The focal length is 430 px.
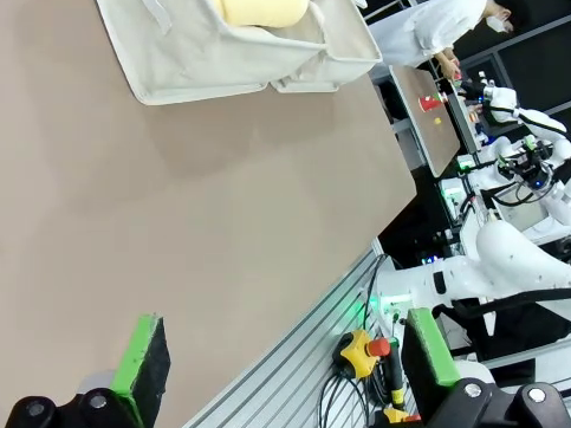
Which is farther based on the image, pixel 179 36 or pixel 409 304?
pixel 409 304

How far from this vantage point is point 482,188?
209.7 cm

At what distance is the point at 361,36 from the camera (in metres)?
0.86

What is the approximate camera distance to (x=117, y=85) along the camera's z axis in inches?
16.65

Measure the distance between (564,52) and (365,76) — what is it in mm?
3474

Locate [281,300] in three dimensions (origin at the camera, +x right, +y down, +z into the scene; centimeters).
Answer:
(-0.4, 11.1, 53.9)

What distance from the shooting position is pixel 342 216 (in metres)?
0.75

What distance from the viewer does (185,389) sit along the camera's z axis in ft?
1.23

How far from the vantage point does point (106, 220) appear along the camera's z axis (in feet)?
1.20

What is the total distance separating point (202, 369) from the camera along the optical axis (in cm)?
40.0

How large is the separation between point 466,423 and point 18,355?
30.2 centimetres

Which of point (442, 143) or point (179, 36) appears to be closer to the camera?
point (179, 36)

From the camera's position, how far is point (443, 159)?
7.272ft

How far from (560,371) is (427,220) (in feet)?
6.21

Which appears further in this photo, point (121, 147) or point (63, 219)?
point (121, 147)

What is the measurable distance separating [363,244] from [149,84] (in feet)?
1.62

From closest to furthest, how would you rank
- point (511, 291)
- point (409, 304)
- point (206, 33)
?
point (206, 33) → point (511, 291) → point (409, 304)

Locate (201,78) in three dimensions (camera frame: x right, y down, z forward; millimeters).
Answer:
(-92, -149, 449)

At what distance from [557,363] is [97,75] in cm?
356.8

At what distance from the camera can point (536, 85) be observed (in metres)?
3.60

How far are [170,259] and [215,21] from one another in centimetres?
23.5

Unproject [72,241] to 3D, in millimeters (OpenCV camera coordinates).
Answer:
(-179, 24, 331)

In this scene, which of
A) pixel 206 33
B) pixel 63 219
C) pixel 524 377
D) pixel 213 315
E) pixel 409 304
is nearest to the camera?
pixel 63 219
